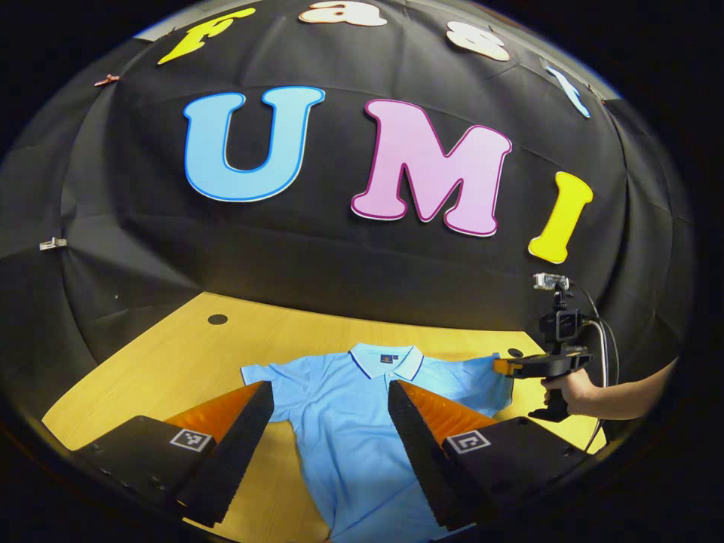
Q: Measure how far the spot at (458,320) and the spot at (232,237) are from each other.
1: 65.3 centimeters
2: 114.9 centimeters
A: 1
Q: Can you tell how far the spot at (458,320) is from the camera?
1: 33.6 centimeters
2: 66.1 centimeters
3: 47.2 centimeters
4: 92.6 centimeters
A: 2
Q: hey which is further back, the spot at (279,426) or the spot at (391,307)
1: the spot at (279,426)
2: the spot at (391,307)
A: 2
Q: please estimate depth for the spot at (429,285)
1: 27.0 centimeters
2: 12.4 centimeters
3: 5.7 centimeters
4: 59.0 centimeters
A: 4
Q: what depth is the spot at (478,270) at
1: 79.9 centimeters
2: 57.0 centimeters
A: 2
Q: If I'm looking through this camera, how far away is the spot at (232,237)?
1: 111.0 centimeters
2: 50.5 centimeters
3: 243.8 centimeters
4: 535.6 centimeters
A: 2
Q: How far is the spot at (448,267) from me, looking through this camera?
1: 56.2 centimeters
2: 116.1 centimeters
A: 1
